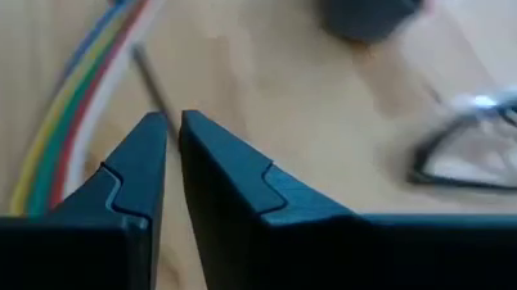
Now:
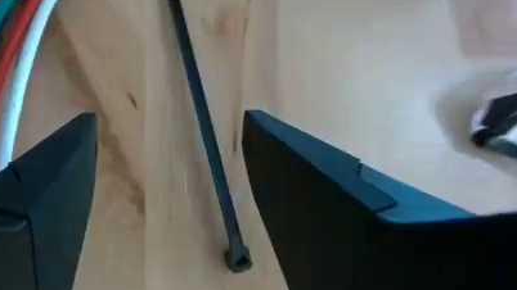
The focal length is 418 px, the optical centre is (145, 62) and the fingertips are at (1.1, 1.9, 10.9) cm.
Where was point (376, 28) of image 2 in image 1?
[318, 111]
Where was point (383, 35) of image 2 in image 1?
[325, 115]
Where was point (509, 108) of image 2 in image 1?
[427, 151]
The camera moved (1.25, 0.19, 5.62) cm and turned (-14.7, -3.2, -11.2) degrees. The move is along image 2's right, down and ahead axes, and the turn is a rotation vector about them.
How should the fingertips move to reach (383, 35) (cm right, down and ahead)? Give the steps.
In image 1: (325, 115)
Lens distortion: small, but the parallax is too slight for a reliable depth
Estimated depth ≈ 15.7 cm
Right of the camera = (x − centre x) × depth / focal length = (383 − 145) × 15.7 / 418 = 8.9 cm
Down from the camera = (y − centre y) × depth / focal length = (35 − 62) × 15.7 / 418 = -1.0 cm
Offset = (right, down, depth) − fingertips = (8.9, -1.0, 15.7) − (1.1, 1.9, 10.9) = (7.8, -2.9, 4.8) cm
Would the fingertips close on that exact spot? no
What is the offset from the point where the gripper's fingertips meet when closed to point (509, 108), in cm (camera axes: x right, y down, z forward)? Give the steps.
In image 1: (427, 151)
Lens distortion: small
Without the rotation = (427, 151) rotated by (14.7, 3.2, 11.2) degrees = (438, 99)
Parallax in x = 438 − 509 = -71 px
Pixels from centre = 438 − 145 = 293 px
Depth = (focal length × move right − pixels from centre × move ahead) / parallax = (418 × 1.25 − 293 × 5.62) / (-71) = (522.5 − 1646.66) / (-71) = -1124.16 / (-71) = 15.8 cm
Right of the camera ≈ 14.0 cm
Down from the camera ≈ 1.8 cm
Offset = (right, down, depth) − fingertips = (14.0, 1.8, 15.8) − (1.1, 1.9, 10.9) = (12.9, -0.1, 4.9) cm
Would the fingertips close on that exact spot? no
